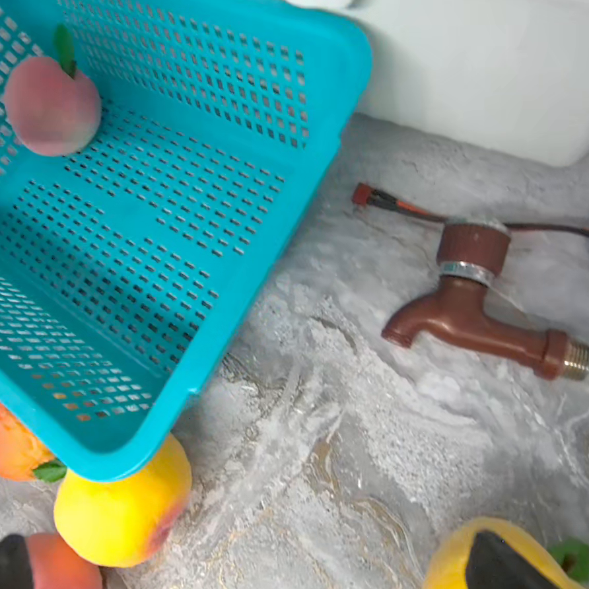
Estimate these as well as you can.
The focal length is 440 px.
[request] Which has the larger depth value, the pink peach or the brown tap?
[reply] the pink peach
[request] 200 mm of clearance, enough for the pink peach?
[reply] yes
